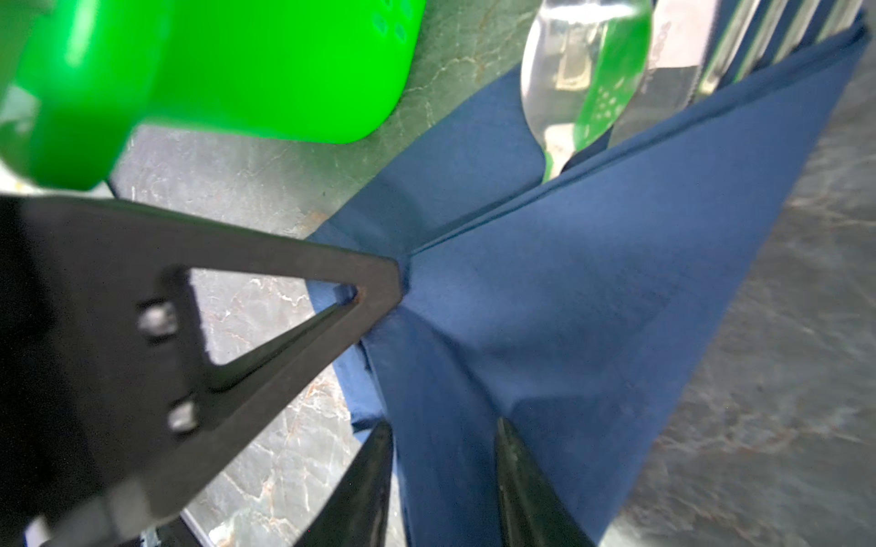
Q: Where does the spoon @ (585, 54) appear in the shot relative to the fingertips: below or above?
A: above
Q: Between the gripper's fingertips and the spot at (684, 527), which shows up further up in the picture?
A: the gripper's fingertips
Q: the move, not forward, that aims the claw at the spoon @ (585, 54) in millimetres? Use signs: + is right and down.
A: (45, -99)
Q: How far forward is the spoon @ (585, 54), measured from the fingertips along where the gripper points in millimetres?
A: 50
